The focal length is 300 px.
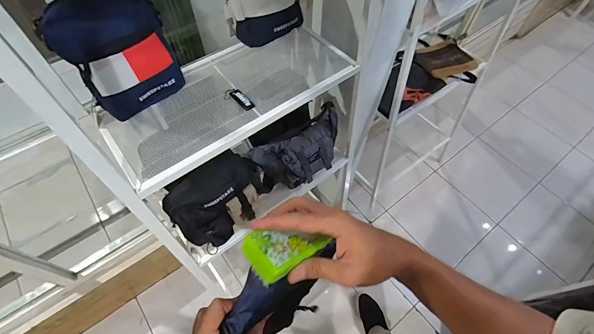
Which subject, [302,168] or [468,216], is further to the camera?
[468,216]

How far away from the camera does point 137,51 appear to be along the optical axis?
1.768ft

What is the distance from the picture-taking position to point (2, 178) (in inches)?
67.76

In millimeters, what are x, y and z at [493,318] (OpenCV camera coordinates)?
(204, 157, 316)

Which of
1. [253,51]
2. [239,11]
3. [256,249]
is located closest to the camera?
[256,249]

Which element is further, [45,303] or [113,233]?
[113,233]

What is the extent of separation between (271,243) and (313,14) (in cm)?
72.2

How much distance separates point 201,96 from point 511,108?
1.924m

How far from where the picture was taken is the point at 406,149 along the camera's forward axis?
1823 mm

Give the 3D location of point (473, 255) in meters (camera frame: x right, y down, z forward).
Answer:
(0.880, 0.441, 1.515)

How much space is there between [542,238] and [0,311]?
237.3 cm

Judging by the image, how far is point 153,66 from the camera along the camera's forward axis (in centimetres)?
56.9

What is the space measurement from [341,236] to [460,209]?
152.4cm

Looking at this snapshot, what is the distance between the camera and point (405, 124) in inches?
69.30

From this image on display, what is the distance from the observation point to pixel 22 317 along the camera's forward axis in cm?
103.0

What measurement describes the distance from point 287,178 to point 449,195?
1.128 meters

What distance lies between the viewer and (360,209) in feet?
5.252

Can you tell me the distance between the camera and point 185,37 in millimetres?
1107

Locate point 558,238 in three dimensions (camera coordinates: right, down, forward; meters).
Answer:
(1.341, 0.369, 1.560)

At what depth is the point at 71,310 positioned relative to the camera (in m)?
1.164

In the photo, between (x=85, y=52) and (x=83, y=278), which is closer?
(x=85, y=52)

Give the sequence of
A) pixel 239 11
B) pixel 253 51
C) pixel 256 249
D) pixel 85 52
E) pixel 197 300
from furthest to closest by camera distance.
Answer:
pixel 197 300, pixel 253 51, pixel 239 11, pixel 85 52, pixel 256 249

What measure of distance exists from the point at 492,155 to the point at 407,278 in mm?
1781
